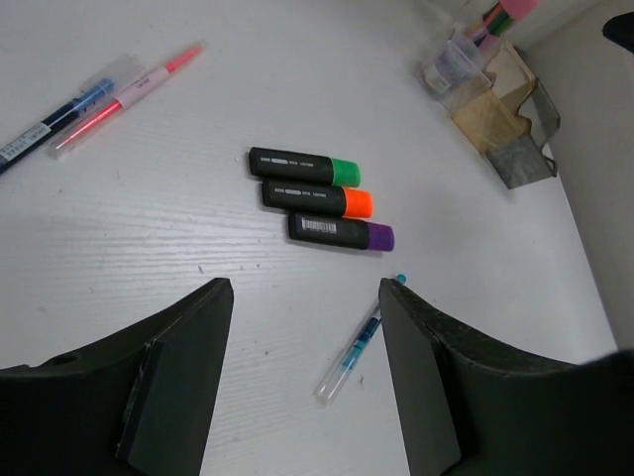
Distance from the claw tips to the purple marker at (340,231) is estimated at 17.8 cm.
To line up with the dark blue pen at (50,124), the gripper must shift left.
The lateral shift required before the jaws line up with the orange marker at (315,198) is 0.3 cm right.
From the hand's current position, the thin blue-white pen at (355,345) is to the right.
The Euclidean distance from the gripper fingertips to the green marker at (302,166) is 18.9 cm.
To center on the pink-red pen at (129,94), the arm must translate left.
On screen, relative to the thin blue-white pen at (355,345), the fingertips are higher.
